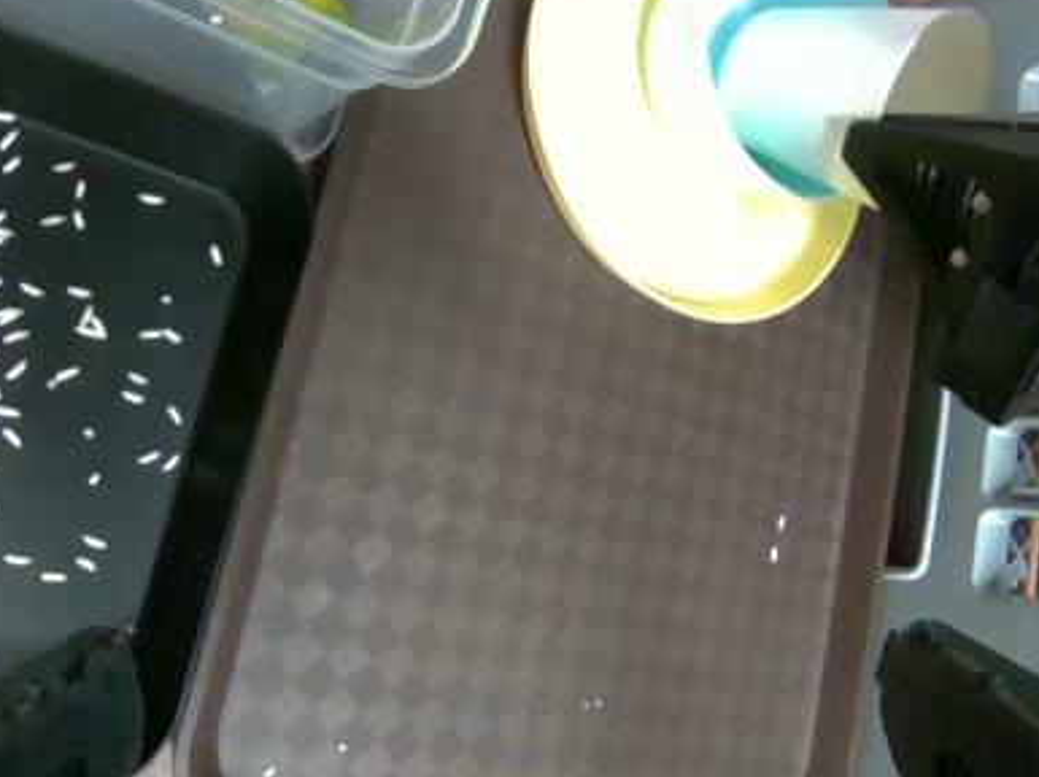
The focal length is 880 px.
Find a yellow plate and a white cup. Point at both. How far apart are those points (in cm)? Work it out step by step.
Yellow plate: pixel (705, 236), depth ≈ 37.9 cm
White cup: pixel (827, 66), depth ≈ 30.5 cm
Offset across the image ≈ 5.6 cm
Depth offset = 37.9 - 30.5 = 7.4 cm
Total distance = √(offset across the image² + depth offset²) = √(5.6² + 7.4²) = 9.3 cm
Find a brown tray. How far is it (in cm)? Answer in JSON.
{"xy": [532, 651], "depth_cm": 33.2}
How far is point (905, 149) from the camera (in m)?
0.280
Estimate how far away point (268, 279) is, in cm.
28.2
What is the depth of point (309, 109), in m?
0.267
